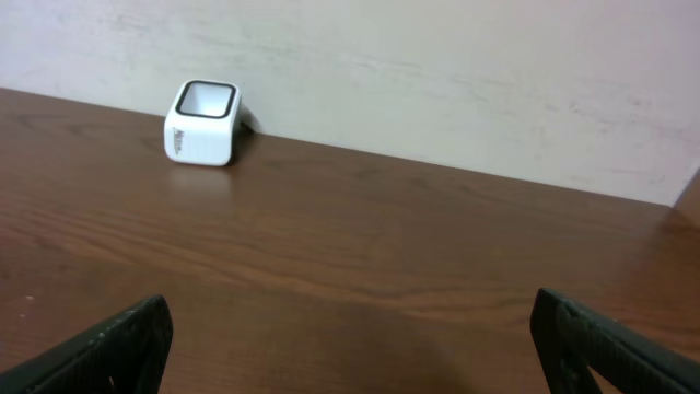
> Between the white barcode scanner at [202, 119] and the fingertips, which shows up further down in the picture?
The fingertips.
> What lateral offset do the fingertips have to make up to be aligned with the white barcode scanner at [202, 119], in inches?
7 in to the left.
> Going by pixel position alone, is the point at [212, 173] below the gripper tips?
No.
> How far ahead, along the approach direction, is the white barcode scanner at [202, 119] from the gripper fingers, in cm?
Approximately 38 cm.
